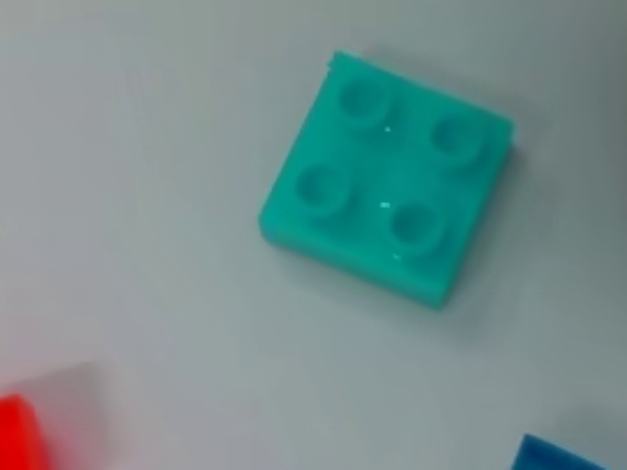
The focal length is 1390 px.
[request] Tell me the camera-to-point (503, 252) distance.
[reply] Approximately 8.8 in.
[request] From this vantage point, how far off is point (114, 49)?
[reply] Approximately 9.4 in.
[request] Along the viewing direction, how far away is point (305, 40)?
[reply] Approximately 9.3 in.
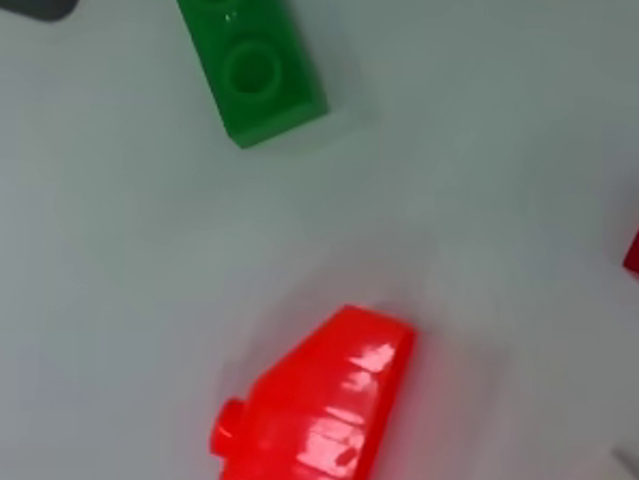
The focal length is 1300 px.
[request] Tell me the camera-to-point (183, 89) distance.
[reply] Approximately 8.4 in.
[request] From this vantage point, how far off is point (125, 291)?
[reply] Approximately 8.3 in.
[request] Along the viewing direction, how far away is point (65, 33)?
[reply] Approximately 8.6 in.
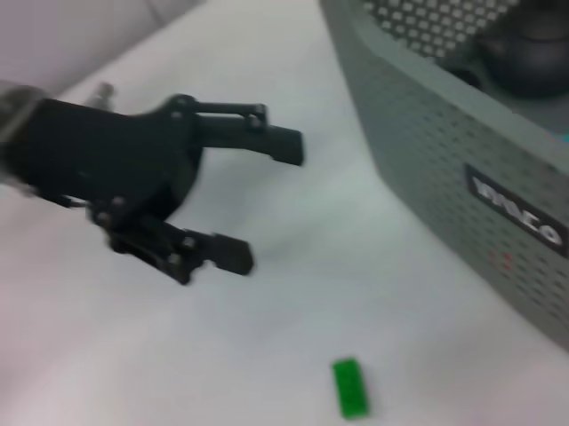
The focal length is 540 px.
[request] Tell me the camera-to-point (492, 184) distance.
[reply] Approximately 9.4 in.
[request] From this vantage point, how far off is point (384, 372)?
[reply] Approximately 12.6 in.
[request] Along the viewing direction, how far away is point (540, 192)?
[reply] Approximately 8.3 in.
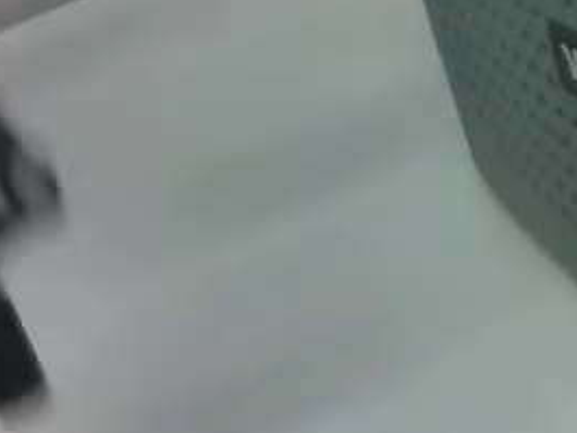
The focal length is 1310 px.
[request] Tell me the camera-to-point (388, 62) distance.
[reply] Approximately 23.6 in.
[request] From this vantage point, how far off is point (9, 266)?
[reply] Approximately 22.0 in.
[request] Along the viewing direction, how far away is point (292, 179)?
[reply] Approximately 21.4 in.
